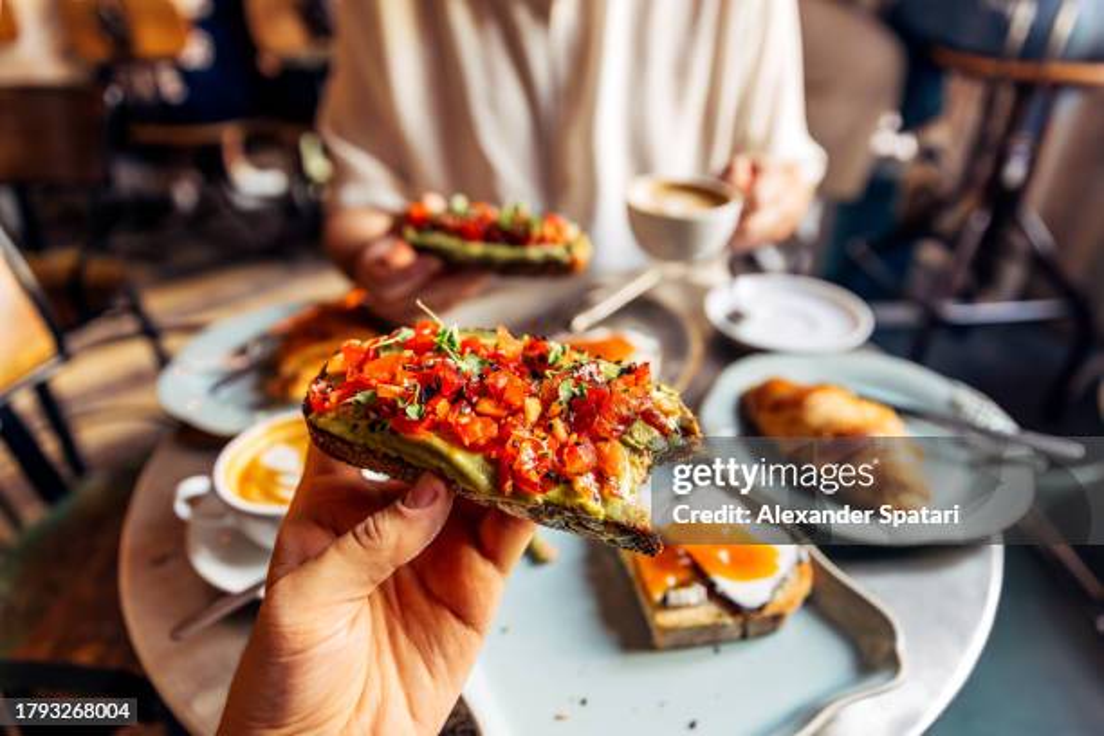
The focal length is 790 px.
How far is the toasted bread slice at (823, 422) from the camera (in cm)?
56.4
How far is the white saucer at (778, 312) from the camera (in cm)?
73.7
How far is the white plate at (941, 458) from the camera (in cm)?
58.6
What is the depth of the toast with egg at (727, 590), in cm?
46.2
